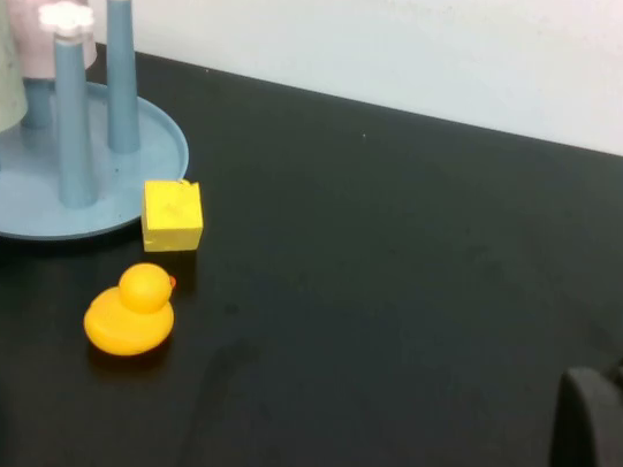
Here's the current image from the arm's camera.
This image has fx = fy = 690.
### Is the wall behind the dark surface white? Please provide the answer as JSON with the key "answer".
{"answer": "yes"}

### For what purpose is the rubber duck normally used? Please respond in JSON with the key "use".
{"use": "playing, often as a bath toy"}

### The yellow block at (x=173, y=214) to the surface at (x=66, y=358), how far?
95 mm

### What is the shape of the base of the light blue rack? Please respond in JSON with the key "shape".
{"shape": "round"}

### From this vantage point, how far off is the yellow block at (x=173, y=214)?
388 mm

